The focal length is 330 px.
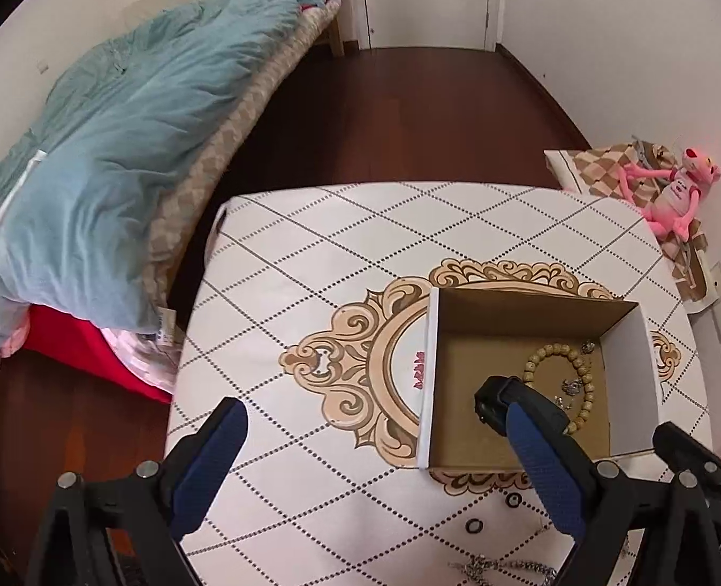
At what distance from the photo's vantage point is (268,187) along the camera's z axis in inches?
42.62

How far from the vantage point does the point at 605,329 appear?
0.759ft

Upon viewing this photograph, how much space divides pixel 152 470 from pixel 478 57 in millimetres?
2372

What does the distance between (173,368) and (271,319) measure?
231 millimetres

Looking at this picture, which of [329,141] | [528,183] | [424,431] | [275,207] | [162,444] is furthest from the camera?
[329,141]

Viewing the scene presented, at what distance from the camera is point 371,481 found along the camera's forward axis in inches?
8.73

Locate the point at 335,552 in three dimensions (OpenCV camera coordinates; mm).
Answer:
(-22, 197, 193)

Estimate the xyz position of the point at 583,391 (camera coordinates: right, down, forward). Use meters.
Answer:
(0.193, 0.084, 0.229)

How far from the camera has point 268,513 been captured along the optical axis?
213 millimetres

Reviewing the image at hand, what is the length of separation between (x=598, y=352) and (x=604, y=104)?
3.717 ft

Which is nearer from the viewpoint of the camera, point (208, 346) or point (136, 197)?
point (208, 346)

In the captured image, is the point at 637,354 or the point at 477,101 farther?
the point at 477,101

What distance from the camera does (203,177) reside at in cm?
48.5

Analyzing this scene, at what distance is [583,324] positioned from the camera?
23.0cm

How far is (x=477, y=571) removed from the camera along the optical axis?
17.1 cm

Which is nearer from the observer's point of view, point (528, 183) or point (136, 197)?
point (136, 197)

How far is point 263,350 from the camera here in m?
0.288

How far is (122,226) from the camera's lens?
30.0 centimetres

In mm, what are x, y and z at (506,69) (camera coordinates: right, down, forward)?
(872, -1386, 1526)

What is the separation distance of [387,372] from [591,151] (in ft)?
2.897

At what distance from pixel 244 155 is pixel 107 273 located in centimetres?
109.9

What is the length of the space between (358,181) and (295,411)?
36.26 inches

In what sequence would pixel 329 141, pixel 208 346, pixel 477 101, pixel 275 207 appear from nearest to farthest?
pixel 208 346
pixel 275 207
pixel 329 141
pixel 477 101
